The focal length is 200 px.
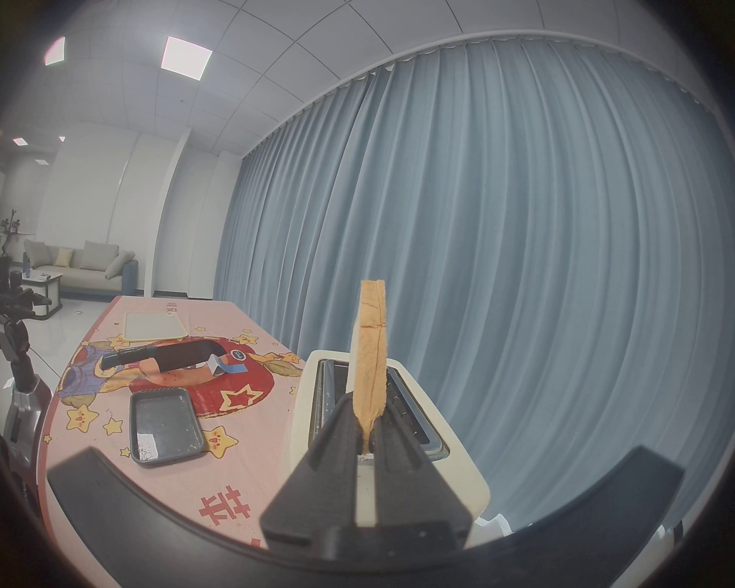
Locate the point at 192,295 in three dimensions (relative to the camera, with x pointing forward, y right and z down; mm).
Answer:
(2946, -3240, 33)

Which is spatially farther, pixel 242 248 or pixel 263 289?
pixel 242 248

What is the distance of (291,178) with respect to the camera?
1.657 metres

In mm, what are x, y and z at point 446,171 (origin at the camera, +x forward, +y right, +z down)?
(831, 384, -590)

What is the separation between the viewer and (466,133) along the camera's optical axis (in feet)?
2.416

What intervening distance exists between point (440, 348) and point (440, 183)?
771mm

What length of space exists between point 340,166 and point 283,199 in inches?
31.57

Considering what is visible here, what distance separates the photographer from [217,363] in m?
0.351

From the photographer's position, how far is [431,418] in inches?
6.09

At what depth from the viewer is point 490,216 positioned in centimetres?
70.9

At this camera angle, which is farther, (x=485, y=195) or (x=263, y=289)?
(x=263, y=289)

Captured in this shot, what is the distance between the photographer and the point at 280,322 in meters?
1.532

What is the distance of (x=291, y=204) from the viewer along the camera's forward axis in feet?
5.236

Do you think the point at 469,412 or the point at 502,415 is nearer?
the point at 502,415

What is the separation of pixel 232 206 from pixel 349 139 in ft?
9.665

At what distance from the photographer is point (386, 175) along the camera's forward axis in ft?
3.212

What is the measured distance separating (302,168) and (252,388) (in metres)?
1.845
